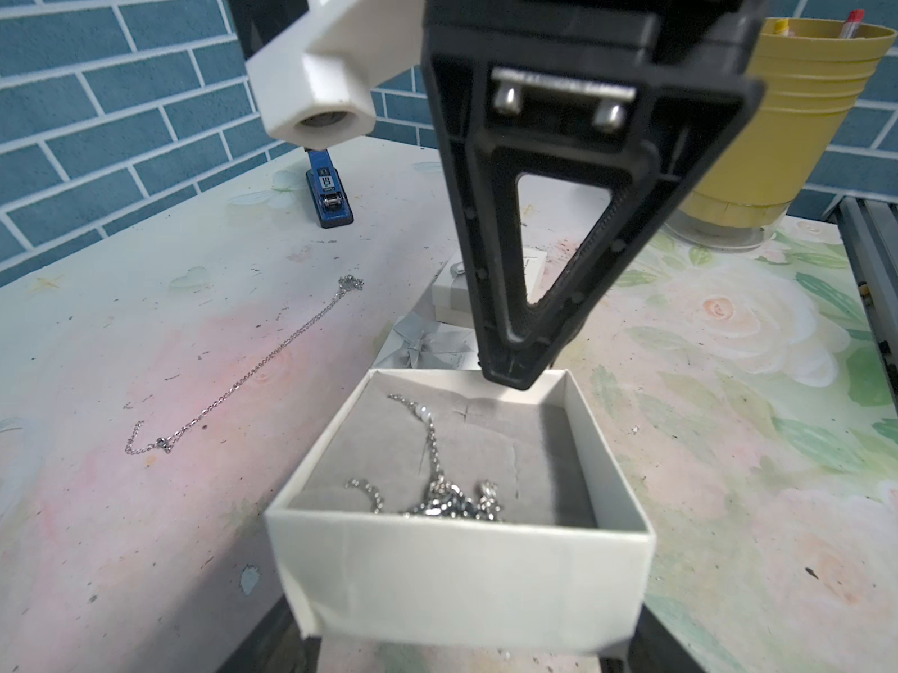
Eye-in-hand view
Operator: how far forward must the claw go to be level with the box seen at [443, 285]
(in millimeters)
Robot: Roughly 214 millimeters ahead of the tips.
